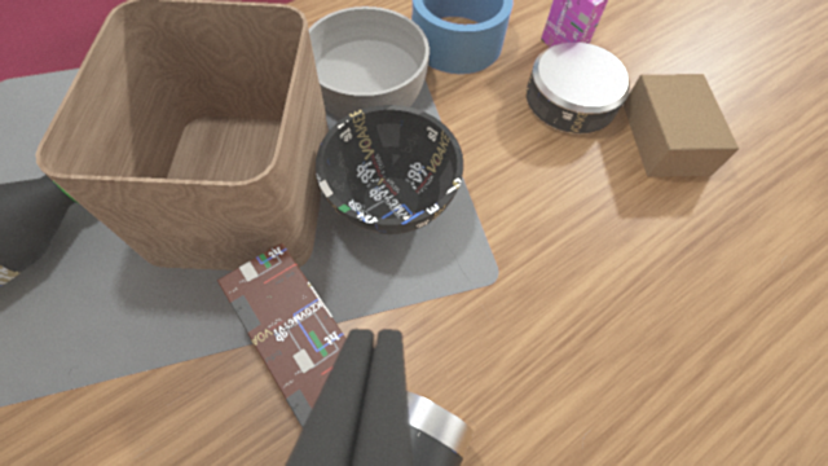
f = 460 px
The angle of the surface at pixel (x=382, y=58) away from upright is 90 degrees.
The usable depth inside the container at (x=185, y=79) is 11cm.
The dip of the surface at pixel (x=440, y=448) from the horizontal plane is 27 degrees.
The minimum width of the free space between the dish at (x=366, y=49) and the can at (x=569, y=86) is 9cm.
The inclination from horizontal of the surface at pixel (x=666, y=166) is 90 degrees.
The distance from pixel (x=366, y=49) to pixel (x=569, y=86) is 19cm.
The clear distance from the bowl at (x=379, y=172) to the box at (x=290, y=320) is 4cm.
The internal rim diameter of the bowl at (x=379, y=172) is 9cm.
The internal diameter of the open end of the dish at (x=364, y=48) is 11cm.
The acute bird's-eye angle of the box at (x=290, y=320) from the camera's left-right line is 54 degrees.
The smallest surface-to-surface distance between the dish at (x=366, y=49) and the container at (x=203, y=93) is 1cm.
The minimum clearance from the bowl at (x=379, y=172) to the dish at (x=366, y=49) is 3cm.
